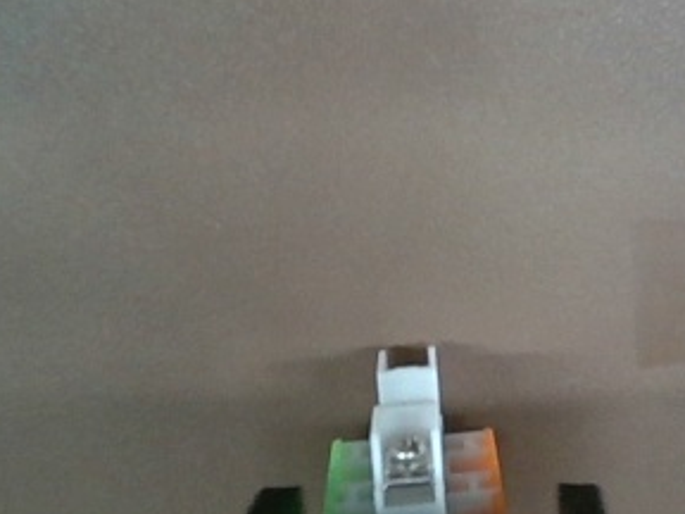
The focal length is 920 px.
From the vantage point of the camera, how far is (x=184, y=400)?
0.178 m

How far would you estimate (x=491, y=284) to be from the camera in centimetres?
16.8

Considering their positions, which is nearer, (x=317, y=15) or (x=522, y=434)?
(x=317, y=15)

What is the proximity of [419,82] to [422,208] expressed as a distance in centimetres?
2.2

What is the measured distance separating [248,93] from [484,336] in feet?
0.200

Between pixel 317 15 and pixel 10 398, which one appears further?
pixel 10 398

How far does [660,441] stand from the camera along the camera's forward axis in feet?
0.576

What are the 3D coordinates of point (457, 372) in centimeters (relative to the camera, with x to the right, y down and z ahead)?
(2.2, 2.1, 17.3)

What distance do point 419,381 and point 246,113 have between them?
0.055m

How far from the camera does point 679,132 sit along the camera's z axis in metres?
0.158

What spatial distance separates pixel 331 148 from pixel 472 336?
0.142 feet

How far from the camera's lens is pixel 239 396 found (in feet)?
0.581

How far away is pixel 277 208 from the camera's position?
0.166m

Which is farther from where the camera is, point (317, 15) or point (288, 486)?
point (288, 486)

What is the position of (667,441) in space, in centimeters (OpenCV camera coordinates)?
(6.3, 3.6, 17.5)

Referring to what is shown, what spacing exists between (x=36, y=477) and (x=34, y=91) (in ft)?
0.234

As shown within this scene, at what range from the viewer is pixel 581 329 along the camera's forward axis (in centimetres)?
17.0

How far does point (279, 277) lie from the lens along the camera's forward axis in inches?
6.69

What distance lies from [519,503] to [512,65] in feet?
0.279

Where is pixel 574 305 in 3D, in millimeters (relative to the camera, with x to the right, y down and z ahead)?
(43, 9, 168)

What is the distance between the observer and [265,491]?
0.164m
